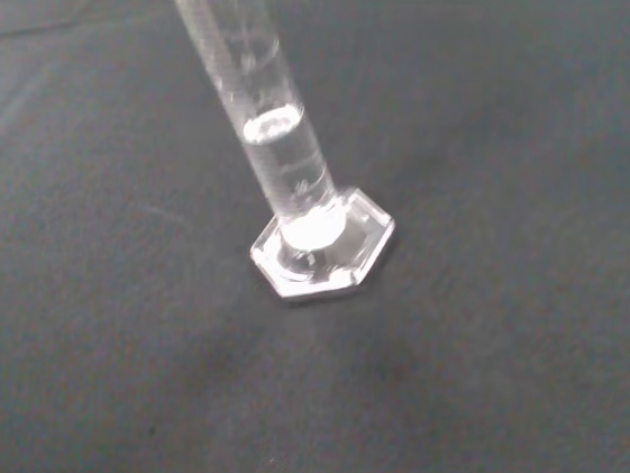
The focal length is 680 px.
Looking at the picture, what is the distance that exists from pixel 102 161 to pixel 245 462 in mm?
221

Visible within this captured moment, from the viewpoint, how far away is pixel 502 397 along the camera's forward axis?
0.742 ft

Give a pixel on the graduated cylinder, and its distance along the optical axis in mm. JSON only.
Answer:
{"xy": [259, 92], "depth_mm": 234}

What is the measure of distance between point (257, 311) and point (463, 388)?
9.2 cm

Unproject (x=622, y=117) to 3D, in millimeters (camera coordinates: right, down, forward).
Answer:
(135, -52, 301)

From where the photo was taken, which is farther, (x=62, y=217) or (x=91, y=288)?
(x=62, y=217)

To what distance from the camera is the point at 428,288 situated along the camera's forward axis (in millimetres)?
266

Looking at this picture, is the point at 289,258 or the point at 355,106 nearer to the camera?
the point at 289,258

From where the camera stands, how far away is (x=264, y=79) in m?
0.231

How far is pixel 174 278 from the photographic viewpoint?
1.020 feet

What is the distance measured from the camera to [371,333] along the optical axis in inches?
10.20

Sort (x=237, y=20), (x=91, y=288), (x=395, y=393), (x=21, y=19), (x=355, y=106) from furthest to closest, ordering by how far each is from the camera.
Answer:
(x=21, y=19), (x=355, y=106), (x=91, y=288), (x=395, y=393), (x=237, y=20)

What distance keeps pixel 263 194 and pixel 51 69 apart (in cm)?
25.1

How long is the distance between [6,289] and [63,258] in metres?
0.030

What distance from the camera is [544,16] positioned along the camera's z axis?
1.221 ft

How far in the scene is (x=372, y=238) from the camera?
0.943 feet

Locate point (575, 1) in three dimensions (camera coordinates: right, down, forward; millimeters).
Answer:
(141, -128, 373)

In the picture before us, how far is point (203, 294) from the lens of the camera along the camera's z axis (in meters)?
0.298
